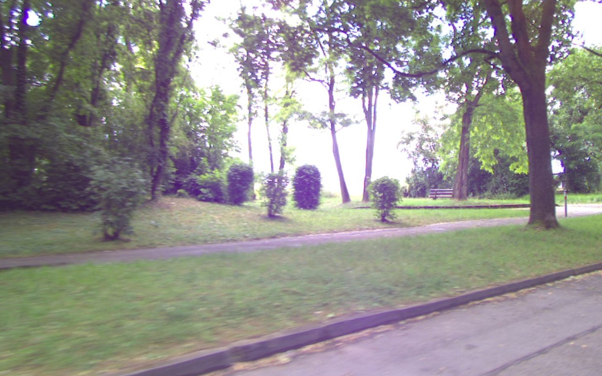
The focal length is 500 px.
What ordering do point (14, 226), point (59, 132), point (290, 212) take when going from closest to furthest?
point (14, 226), point (59, 132), point (290, 212)

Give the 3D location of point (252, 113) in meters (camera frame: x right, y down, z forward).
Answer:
(-3.67, -5.51, 37.65)

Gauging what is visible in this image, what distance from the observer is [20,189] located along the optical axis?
13.6 m

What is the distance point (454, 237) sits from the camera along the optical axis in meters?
10.3

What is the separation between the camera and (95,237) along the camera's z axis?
36.3 ft

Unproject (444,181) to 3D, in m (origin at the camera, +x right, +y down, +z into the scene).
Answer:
(13.85, -0.67, 47.69)

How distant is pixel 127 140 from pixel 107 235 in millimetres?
7203

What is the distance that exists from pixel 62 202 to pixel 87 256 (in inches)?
228

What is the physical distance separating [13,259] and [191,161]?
14866 mm

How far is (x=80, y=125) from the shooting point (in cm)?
1759

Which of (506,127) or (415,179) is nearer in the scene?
(506,127)

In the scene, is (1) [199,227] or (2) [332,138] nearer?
(1) [199,227]

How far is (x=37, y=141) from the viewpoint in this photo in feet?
43.1

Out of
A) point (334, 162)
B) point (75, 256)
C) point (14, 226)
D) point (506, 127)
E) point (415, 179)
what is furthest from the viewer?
point (415, 179)

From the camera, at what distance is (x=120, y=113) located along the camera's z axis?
19.7 meters

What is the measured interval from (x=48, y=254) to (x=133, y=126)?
9.41 metres

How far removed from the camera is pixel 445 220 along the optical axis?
16599 millimetres

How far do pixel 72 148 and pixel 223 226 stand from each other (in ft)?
17.7

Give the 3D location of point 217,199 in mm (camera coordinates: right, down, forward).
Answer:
(-3291, 436, 19607)

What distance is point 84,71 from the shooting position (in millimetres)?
17549

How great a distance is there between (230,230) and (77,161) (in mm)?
5024

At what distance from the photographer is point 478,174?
4050cm

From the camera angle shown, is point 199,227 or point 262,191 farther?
point 262,191
